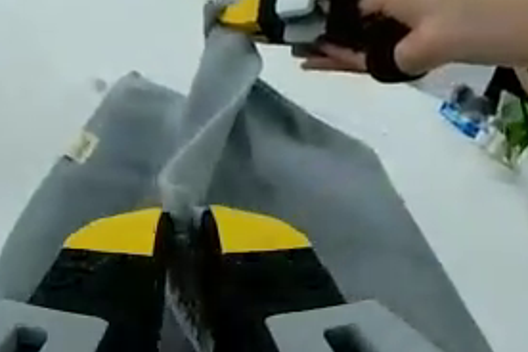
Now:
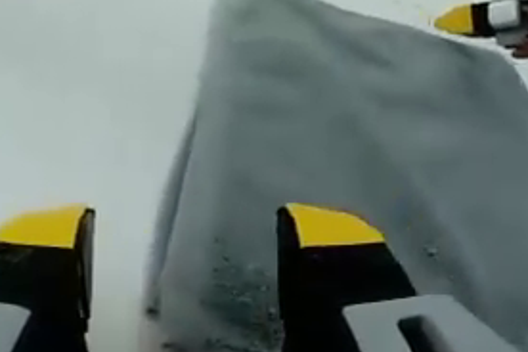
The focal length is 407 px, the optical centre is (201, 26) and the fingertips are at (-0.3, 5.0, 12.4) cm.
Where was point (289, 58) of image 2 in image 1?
[154, 154]
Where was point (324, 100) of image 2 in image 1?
[174, 189]
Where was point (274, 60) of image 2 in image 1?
[137, 154]
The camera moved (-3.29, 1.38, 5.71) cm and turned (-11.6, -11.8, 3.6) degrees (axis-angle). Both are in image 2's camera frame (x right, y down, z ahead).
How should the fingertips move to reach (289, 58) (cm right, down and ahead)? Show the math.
Match in image 1: (154, 154)
Lens distortion: too large to triangulate
Depth ≈ 29.2 cm
Right of the camera = (x − centre x) × depth ÷ focal length = (289 − 201) × 29.2 ÷ 407 = 6.3 cm
Down from the camera = (y − centre y) × depth ÷ focal length = (58 − 26) × 29.2 ÷ 407 = 2.3 cm
From the fingertips = (right, down, depth) − fingertips = (6.3, 2.3, 29.2) − (-0.3, 5.0, 12.4) = (6.6, -2.7, 16.8) cm
Would the fingertips close on that exact spot? no
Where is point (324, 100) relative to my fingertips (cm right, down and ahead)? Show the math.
Match in image 1: (174, 189)
Lens distortion: too large to triangulate
Depth ≈ 25.9 cm
Right of the camera ≈ 8.1 cm
Down from the camera ≈ 5.0 cm
From the fingertips = (right, down, depth) − fingertips = (8.1, 5.0, 25.9) − (-0.3, 5.0, 12.4) = (8.4, 0.0, 13.5) cm
Would the fingertips close on that exact spot? no
